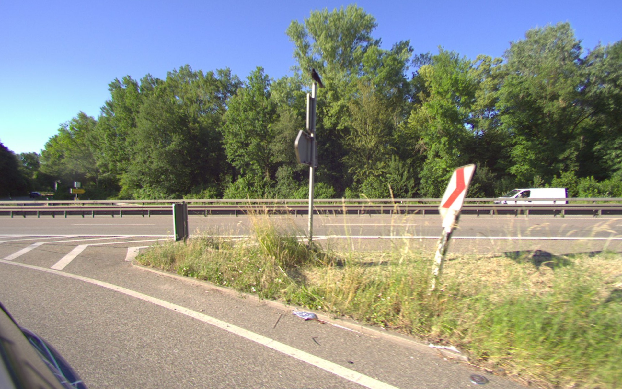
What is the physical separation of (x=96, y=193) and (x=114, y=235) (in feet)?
171

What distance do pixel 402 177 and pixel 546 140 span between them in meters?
18.9

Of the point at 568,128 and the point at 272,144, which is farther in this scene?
the point at 568,128

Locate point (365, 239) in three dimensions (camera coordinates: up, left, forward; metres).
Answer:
(-1.37, -1.81, 9.92)

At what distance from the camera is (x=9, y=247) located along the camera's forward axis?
9.34 meters

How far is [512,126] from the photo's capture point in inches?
1583

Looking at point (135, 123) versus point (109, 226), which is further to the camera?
point (135, 123)

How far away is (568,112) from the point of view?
37690 millimetres

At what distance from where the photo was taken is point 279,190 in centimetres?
4095

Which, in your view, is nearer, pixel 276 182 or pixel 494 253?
pixel 494 253

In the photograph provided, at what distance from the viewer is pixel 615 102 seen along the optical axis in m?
35.9

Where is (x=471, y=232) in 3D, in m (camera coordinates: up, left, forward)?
(-1.29, -5.66, 11.05)

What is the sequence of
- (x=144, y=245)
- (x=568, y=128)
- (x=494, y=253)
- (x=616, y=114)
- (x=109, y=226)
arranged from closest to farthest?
1. (x=494, y=253)
2. (x=144, y=245)
3. (x=109, y=226)
4. (x=616, y=114)
5. (x=568, y=128)

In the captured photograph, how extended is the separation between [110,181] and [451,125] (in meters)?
56.6

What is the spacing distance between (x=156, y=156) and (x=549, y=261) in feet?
142

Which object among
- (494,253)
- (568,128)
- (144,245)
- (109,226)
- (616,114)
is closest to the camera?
(494,253)

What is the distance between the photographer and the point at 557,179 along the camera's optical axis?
35245 millimetres

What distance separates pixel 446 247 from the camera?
8.41 m

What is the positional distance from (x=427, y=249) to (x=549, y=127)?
1704 inches

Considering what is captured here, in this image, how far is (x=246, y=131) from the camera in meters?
38.6

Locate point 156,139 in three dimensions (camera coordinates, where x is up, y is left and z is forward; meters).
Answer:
(6.93, 19.66, 42.59)

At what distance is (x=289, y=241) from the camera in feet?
31.7

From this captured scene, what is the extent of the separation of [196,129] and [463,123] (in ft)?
124
